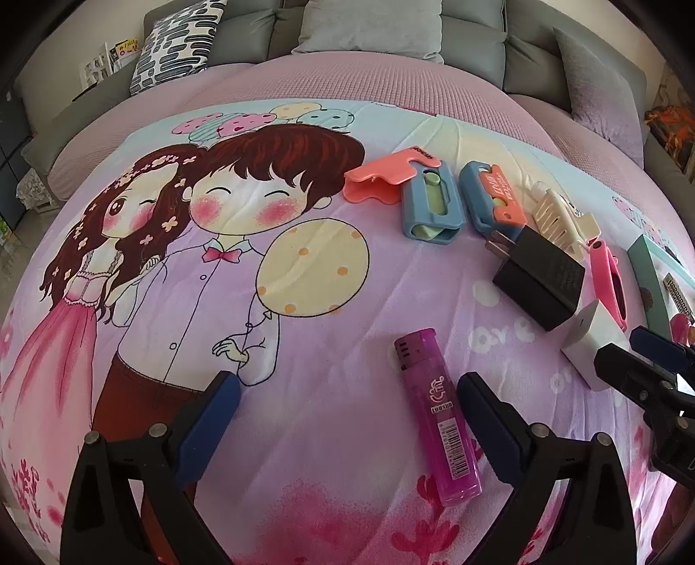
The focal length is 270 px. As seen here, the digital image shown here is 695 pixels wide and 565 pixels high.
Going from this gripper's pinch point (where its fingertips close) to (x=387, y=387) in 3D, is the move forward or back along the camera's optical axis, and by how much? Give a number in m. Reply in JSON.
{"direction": "back", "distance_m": 0.019}

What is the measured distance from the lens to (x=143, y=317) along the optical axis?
12.2cm

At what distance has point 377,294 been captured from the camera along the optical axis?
0.134 meters

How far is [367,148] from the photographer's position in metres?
0.193

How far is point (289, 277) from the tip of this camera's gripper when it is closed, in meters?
0.056

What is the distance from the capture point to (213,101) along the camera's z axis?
0.315 m

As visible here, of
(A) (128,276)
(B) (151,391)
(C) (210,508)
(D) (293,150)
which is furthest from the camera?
(D) (293,150)

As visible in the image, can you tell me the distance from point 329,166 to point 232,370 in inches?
5.99

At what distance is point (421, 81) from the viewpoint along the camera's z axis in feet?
1.099

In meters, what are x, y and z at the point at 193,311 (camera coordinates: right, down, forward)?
(-0.082, 0.006, 0.127)

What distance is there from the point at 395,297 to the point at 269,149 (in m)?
0.161

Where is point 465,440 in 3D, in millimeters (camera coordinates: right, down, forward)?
(49, 57, 91)

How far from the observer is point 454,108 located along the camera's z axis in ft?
0.961

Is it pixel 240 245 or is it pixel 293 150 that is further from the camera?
pixel 293 150

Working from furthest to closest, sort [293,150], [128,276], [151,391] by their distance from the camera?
[293,150] > [128,276] > [151,391]

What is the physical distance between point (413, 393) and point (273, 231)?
0.118 metres

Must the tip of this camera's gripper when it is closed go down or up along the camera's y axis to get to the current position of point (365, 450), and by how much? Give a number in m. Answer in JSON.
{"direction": "down", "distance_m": 0.027}

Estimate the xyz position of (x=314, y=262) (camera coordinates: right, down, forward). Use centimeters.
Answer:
(-1.7, -2.0, 14.4)

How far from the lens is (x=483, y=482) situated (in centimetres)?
8.8

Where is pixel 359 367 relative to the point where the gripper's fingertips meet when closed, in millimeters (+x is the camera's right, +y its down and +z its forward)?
(6, -5, -14)

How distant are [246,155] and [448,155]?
171 mm

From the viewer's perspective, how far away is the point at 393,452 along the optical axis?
0.097 meters

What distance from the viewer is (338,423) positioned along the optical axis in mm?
104

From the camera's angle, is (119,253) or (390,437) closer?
(390,437)

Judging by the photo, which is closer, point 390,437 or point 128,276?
point 390,437

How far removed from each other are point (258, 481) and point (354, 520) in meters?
0.043

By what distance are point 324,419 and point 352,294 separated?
0.203 ft
